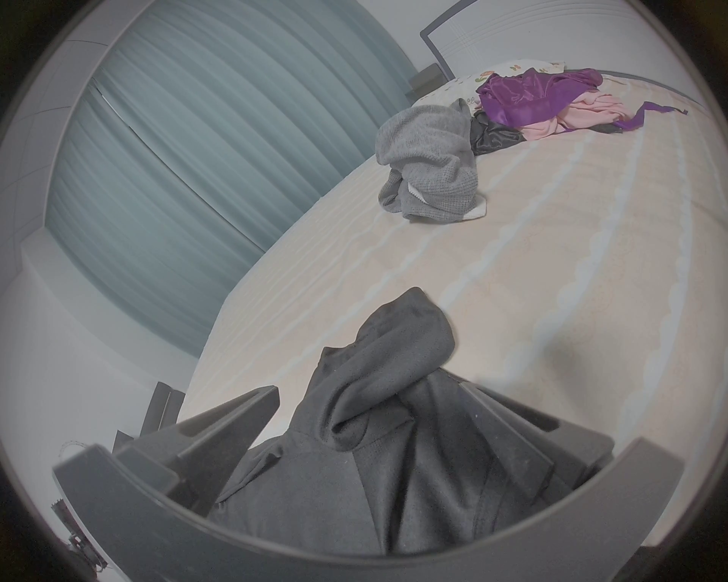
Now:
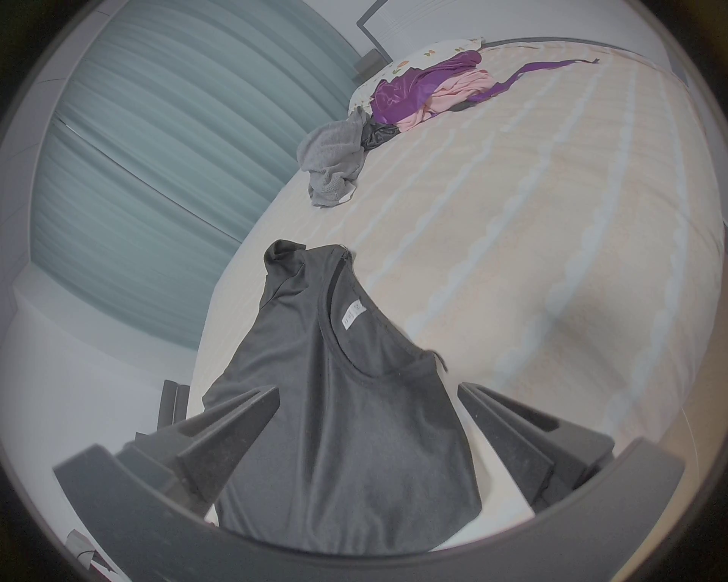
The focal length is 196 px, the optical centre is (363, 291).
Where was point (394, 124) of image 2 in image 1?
[516, 127]
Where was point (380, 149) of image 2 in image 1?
[501, 156]
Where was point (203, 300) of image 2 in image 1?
[211, 305]
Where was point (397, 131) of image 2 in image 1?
[521, 137]
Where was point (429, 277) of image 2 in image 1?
out of view
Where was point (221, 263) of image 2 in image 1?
[237, 270]
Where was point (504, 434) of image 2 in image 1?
on the gripper
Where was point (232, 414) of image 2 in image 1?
on the gripper
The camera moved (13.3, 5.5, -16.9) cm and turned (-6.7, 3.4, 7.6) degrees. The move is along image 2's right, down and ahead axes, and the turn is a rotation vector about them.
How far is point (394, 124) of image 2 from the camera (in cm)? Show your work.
In image 1: (516, 127)
Lens distortion: too large to triangulate
Depth by eye ≈ 35.3 cm
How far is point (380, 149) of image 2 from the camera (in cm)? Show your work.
In image 1: (501, 156)
Lens distortion: too large to triangulate
Depth by eye ≈ 38.5 cm
